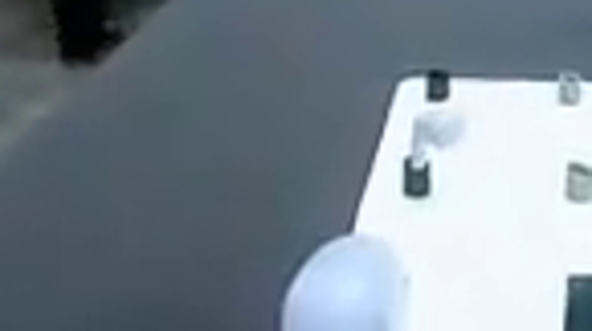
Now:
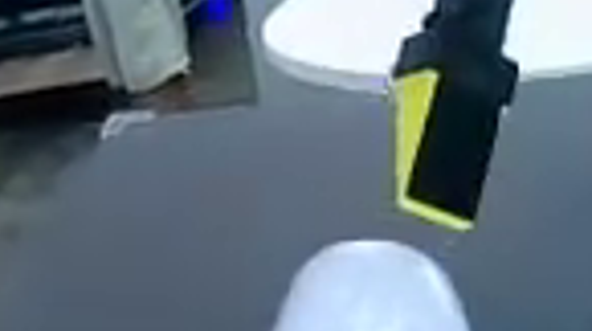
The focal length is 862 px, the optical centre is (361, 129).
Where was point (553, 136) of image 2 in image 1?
out of view
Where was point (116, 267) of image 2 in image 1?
[276, 7]
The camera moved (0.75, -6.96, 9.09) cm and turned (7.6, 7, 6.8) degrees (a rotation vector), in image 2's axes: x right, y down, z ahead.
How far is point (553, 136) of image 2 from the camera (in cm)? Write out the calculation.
Same point in image 1: out of view, so can't triangulate
Depth by eye ≈ 53.5 cm
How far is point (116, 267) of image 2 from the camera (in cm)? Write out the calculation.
Same point in image 1: (276, 7)
Lens distortion: too large to triangulate
Depth by eye ≈ 44.8 cm
